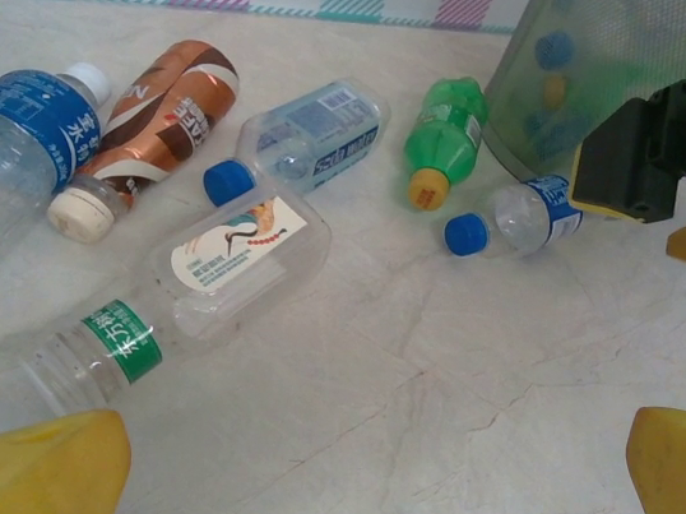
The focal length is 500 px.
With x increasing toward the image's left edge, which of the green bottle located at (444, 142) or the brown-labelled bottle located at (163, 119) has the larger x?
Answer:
the brown-labelled bottle
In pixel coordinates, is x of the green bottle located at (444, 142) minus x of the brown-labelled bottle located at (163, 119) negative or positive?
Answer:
positive
